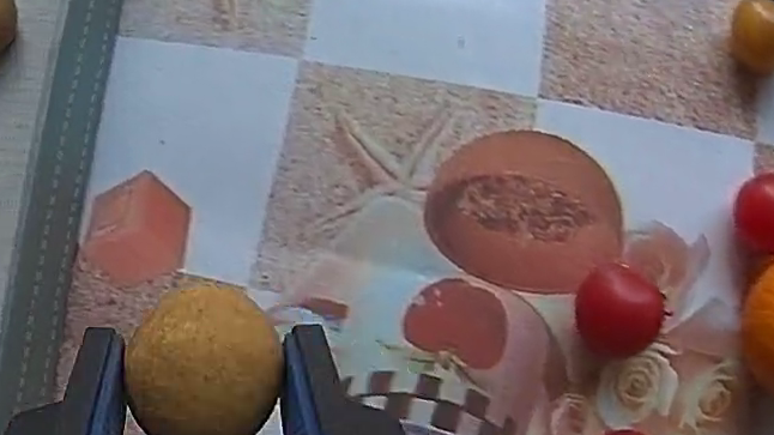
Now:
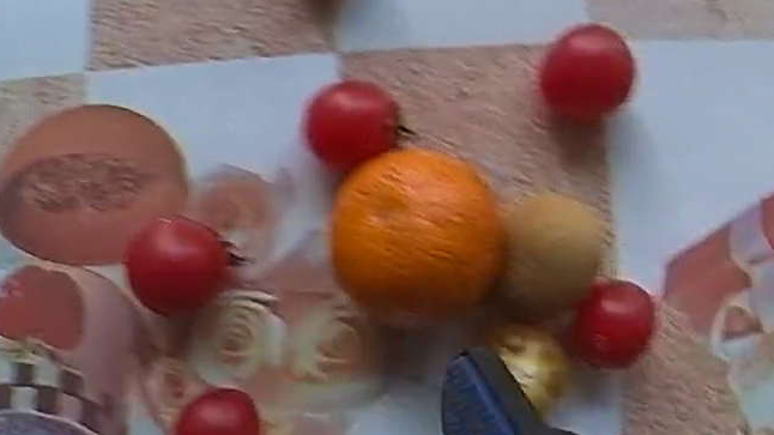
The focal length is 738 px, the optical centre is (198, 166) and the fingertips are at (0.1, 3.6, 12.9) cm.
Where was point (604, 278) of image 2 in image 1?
out of view
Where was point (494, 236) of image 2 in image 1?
out of view
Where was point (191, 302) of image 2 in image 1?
[628, 347]
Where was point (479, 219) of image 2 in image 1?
out of view
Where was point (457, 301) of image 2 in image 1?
out of view
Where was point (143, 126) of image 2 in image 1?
[588, 166]
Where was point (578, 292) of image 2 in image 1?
out of view
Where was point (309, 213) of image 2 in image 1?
[714, 282]
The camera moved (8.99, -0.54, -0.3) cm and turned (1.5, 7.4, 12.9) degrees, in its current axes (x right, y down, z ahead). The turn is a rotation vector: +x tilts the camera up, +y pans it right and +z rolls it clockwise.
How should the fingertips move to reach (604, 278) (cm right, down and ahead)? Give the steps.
Match in image 1: out of view, so can't triangulate
Depth ≈ 15.3 cm
Right of the camera ≈ 9.5 cm
Down from the camera ≈ 2.6 cm
From the fingertips = (right, down, depth) − fingertips = (9.5, 2.6, 15.3) − (0.1, 3.6, 12.9) = (9.4, -1.0, 2.4) cm
Between the fingers? no
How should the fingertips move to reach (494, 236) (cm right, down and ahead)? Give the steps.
Match in image 1: out of view, so can't triangulate
Depth ≈ 13.7 cm
Right of the camera ≈ 5.8 cm
Down from the camera ≈ 1.4 cm
From the fingertips = (right, down, depth) − fingertips = (5.8, 1.4, 13.7) − (0.1, 3.6, 12.9) = (5.7, -2.2, 0.8) cm
Between the fingers? no
